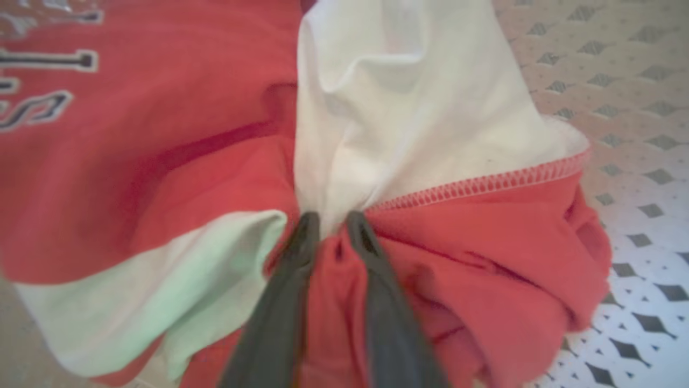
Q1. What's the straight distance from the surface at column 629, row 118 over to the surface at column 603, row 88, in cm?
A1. Approximately 4.4 centimetres

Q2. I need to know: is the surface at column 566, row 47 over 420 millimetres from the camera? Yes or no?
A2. No

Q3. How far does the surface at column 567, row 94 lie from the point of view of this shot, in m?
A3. Approximately 0.193 metres

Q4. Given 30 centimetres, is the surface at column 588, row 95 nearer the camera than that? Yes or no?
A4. Yes

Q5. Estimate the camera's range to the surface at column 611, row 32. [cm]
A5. Approximately 19.1 centimetres

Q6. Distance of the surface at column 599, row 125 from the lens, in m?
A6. Approximately 0.206 metres

